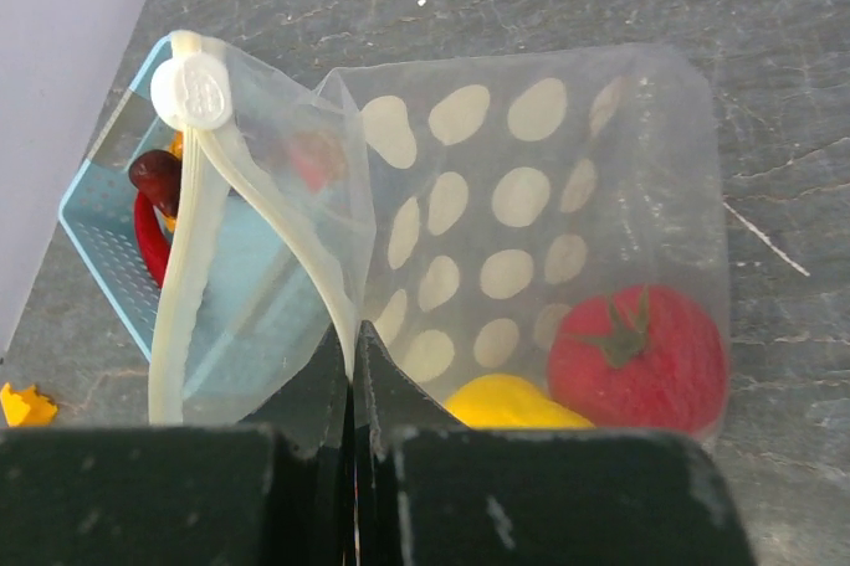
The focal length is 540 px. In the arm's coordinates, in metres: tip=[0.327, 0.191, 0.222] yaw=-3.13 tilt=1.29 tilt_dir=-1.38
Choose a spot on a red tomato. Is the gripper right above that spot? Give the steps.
Red tomato: pixel (639, 358)
Going straight down, the gripper lands at: (545, 402)
Gap right in the picture ≈ 0.054 m
Gap up in the picture ≈ 0.020 m
Picture right, in the arm's axes = (cos(yaw), sin(yaw)) = (cos(-3.13), sin(-3.13)) = (-1.000, -0.012)
Picture up, in the arm's axes = (-sin(yaw), cos(yaw)) = (0.012, -1.000)
Move = gap right × picture right + gap up × picture up = 0.054 × (-1.000, -0.012) + 0.020 × (0.012, -1.000) = (-0.054, -0.021) m
Target = tip + move = (0.327, 0.191) + (-0.054, -0.021) = (0.273, 0.170) m
Distance to move = √((-0.054)² + (-0.021)²) = 0.058 m
Lined up (within 0.02 m)? 0.058 ≥ 0.02, so no
